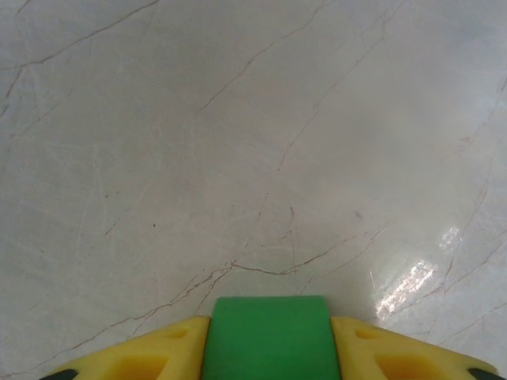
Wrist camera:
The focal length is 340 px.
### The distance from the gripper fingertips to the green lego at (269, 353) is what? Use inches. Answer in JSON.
{"estimate_in": 0.4}

